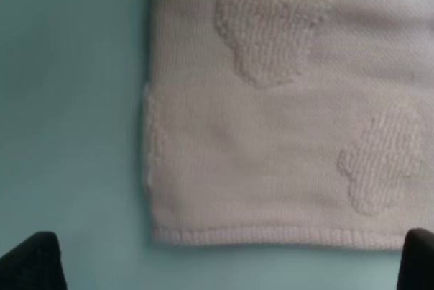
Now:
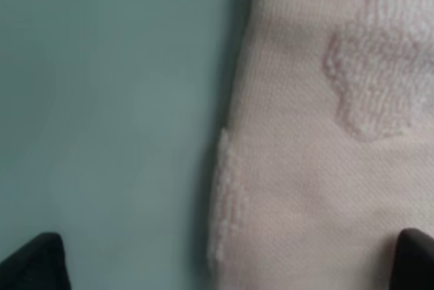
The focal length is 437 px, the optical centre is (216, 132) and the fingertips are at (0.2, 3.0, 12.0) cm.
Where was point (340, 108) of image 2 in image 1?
[236, 61]
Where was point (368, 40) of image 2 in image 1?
[245, 4]
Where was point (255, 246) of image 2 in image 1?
[175, 174]
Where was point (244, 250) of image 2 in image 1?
[167, 177]
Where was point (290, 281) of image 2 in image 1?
[208, 203]
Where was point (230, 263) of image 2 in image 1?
[157, 188]
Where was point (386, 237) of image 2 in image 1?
[291, 169]
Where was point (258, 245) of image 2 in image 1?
[177, 173]
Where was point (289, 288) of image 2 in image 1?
[207, 209]
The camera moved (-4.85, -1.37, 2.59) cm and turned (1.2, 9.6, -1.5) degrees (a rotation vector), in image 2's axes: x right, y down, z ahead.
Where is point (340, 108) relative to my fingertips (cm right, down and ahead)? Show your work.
In image 1: (236, 61)
Lens distortion: small
With the camera's turn undone = (236, 61) rotated by (-1.2, -9.6, 1.5) degrees = (164, 70)
Shift in x = 164 − 340 = -176 px
Pixels from centre = 164 − 216 = -52 px
Depth = (focal length × move right − pixels from centre × move ahead) ÷ shift = (437 × (-4.85) − (-52) × 2.59) ÷ (-176) = (-2119.45 − (-134.68)) ÷ (-176) = -1984.77 ÷ (-176) = 11.3 cm
Right of the camera = (x − centre x) × depth ÷ focal length = (340 − 216) × 11.3 ÷ 437 = 3.2 cm
Down from the camera = (y − centre y) × depth ÷ focal length = (108 − 132) × 11.3 ÷ 437 = -0.6 cm
From the fingertips = (right, down, depth) − fingertips = (3.2, -0.6, 11.3) − (0.2, 3.0, 12.0) = (3.0, -3.6, -0.7) cm
If I closed now, would that point be between the fingertips? no
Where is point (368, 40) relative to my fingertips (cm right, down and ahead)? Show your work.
In image 1: (245, 4)
Lens distortion: small
With the camera's turn undone = (245, 4) rotated by (-1.2, -9.6, 1.5) degrees = (175, 13)
Shift in x = 175 − 368 = -193 px
Pixels from centre = 175 − 216 = -41 px
Depth = (focal length × move right − pixels from centre × move ahead) ÷ shift = (437 × (-4.85) − (-41) × 2.59) ÷ (-193) = (-2119.45 − (-106.19)) ÷ (-193) = -2013.26 ÷ (-193) = 10.4 cm
Right of the camera = (x − centre x) × depth ÷ focal length = (368 − 216) × 10.4 ÷ 437 = 3.6 cm
Down from the camera = (y − centre y) × depth ÷ focal length = (40 − 132) × 10.4 ÷ 437 = -2.2 cm
From the fingertips = (right, down, depth) − fingertips = (3.6, -2.2, 10.4) − (0.2, 3.0, 12.0) = (3.4, -5.2, -1.6) cm
If I closed now, would that point be between the fingertips? no
